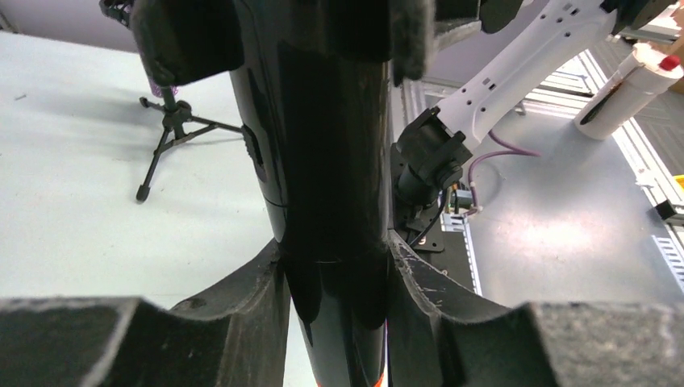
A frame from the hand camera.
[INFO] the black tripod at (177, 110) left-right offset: Left: 22.9 centimeters.
